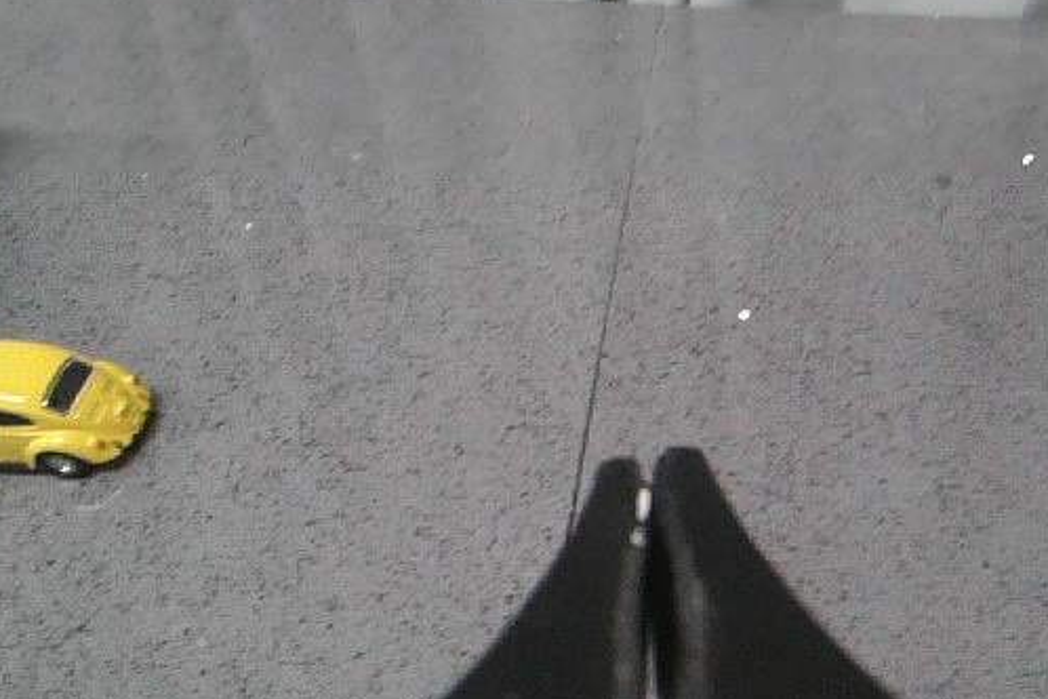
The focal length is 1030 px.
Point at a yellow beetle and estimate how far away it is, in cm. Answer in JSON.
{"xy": [59, 411], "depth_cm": 40.5}
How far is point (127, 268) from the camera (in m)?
0.509
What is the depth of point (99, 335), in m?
0.475
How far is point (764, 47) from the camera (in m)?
0.666
